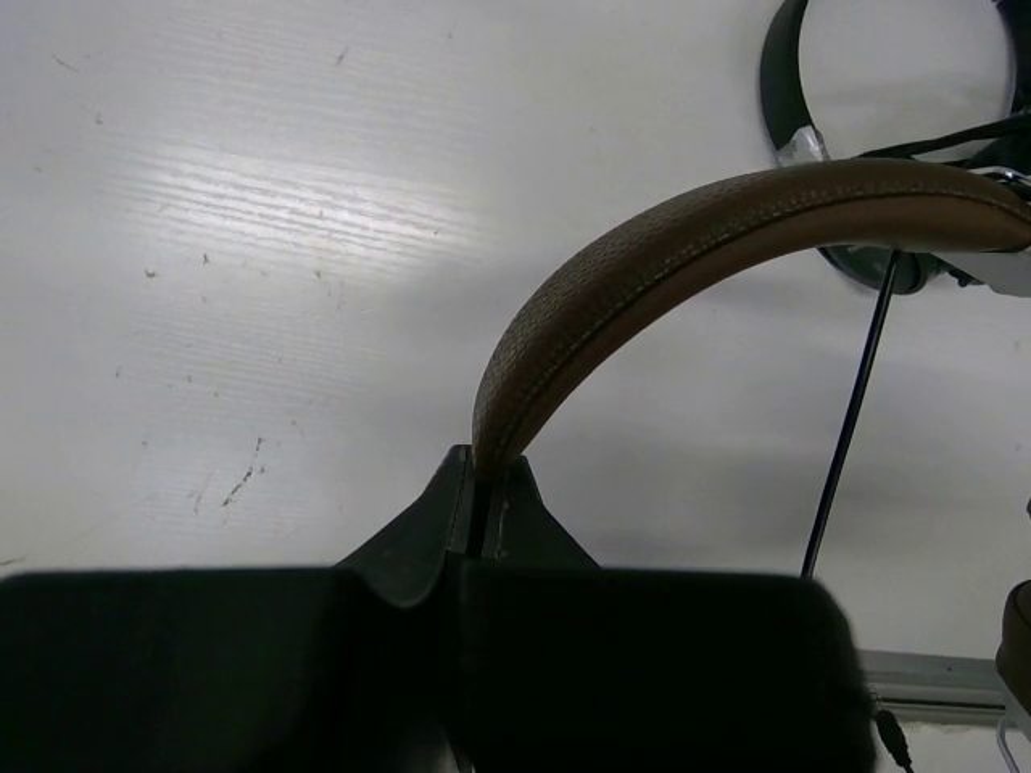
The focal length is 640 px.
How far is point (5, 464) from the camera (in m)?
0.296
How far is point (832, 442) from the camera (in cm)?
35.1
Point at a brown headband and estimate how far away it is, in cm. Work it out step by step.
Position in the image: (725, 226)
Edge pixels: (478, 389), (965, 170)
Size in the image = √((965 - 478)² + (389 - 170)²) = 534 px
Actual size ≈ 9.5 cm
Distance = focal length · actual size / size in the image = 640 · 9.5 / 534 = 11.4 cm
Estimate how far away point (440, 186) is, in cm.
29.9
